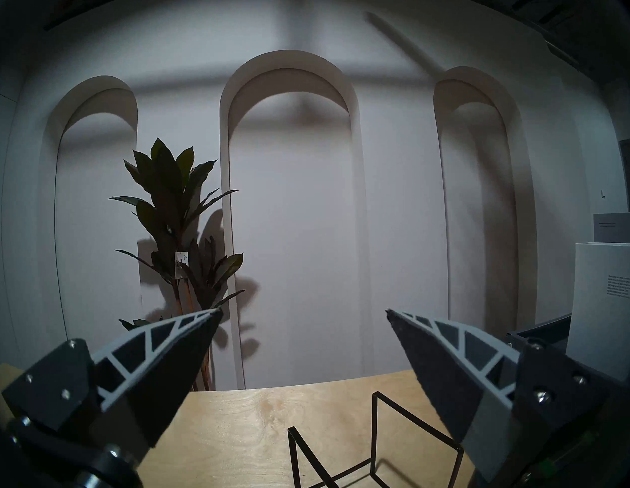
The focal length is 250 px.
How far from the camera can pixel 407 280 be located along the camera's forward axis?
4.642 ft

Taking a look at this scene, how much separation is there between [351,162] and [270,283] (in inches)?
36.47

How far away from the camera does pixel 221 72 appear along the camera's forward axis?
126.8 centimetres

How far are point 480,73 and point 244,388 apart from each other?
2.712 metres

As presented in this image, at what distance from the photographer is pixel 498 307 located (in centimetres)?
169.9

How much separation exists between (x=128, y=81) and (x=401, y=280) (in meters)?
2.039

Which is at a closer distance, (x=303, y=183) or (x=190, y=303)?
(x=190, y=303)

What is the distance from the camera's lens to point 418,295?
1425 millimetres

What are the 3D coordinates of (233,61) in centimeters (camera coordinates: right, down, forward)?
(-46.9, -106.4, 127.5)

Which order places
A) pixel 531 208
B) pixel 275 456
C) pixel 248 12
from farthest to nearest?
pixel 531 208, pixel 248 12, pixel 275 456

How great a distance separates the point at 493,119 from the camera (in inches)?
66.28

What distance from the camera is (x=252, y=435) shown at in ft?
1.185

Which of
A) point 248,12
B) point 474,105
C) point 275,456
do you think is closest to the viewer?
point 275,456

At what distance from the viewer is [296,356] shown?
5.047ft

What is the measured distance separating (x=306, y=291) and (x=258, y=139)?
1010 mm

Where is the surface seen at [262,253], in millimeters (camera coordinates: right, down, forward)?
(-328, 59, 1505)

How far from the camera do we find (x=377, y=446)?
1.080 ft

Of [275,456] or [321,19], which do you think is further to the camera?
[321,19]

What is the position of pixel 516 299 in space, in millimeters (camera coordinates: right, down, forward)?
(1578, 437, 1717)

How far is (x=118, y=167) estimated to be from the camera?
1375 mm

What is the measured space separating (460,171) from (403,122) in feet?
1.986

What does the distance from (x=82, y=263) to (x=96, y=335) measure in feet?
1.641
